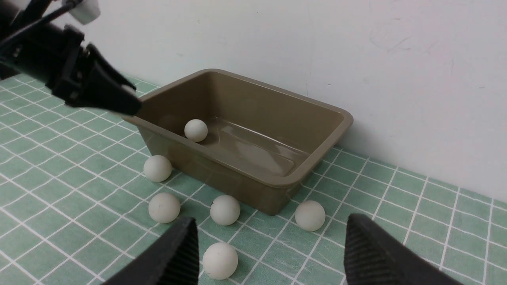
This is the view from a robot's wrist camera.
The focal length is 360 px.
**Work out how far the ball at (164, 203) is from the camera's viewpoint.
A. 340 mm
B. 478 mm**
B

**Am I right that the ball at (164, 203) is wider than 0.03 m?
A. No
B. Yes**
B

